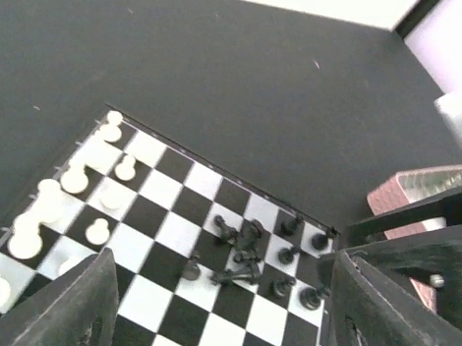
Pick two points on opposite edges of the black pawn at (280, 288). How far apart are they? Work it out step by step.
Real span ≈ 2.2 cm
Edges: (272, 291), (295, 283)
Apparent span = √((295 - 272)² + (291 - 283)²) = 24 px
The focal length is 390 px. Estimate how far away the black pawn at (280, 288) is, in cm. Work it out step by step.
Depth = focal length × real span / apparent span = 390 × 2.2 / 24 = 35.8 cm
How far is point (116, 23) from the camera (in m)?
0.486
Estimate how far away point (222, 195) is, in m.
0.370
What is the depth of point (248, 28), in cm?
60.3
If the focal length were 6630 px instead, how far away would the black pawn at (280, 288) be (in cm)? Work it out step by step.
Depth = focal length × real span / apparent span = 6630 × 2.2 / 24 = 607.8 cm
